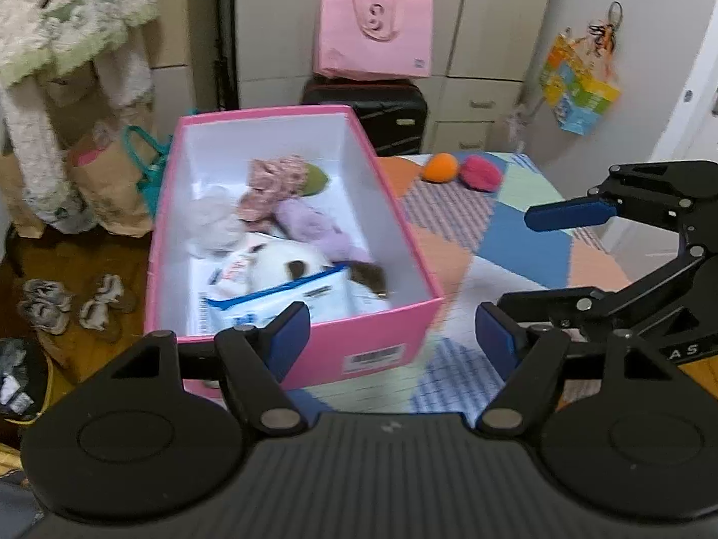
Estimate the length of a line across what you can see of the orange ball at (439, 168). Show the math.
True size ≈ 5.0 cm
Endpoints: (422, 168), (458, 168)
Size in pixels = 458 - 422 = 36 px
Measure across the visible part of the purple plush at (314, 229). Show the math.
True size ≈ 10.7 cm
Endpoints: (278, 205), (364, 262)
Size in pixels = √((364 - 278)² + (262 - 205)²) = 103 px
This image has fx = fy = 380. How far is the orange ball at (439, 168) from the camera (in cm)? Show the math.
Distance = focal length · true size / size in pixels = 380 · 5.0 / 36 = 52.8 cm
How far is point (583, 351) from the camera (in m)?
0.087
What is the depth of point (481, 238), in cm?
46.8
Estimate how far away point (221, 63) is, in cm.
118.2
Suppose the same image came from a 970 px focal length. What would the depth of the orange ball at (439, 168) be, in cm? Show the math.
Distance = focal length · true size / size in pixels = 970 · 5.0 / 36 = 134.7 cm
